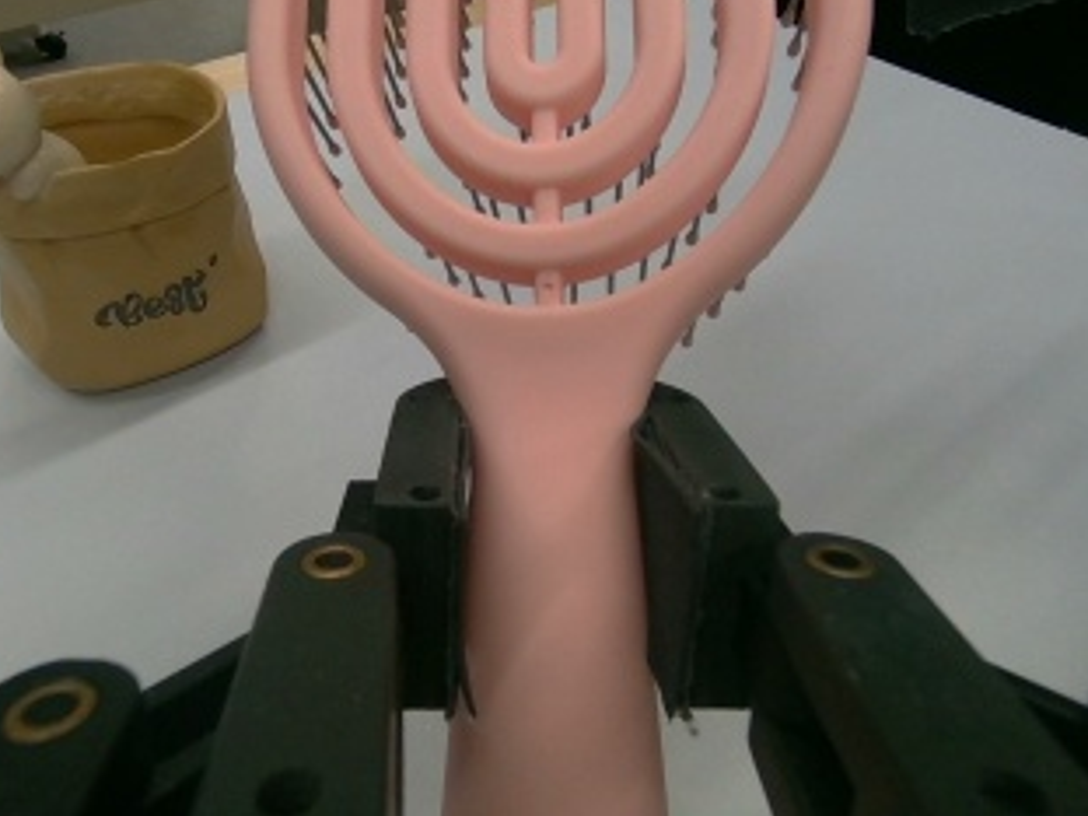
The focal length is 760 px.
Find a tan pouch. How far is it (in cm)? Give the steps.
Location: (134, 295)
Edges: (76, 70), (149, 380)
Size in the image = sqrt((149 - 76)^2 + (380 - 70)^2) = 318 px
True size ≈ 10.0 cm
Depth = focal length * true size / size in the image = 760 * 10.0 / 318 = 23.9 cm
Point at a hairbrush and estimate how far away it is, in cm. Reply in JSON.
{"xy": [550, 197], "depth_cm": 8.1}
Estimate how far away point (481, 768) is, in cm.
7.8
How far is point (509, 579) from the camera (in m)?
0.077
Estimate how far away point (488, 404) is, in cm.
8.0
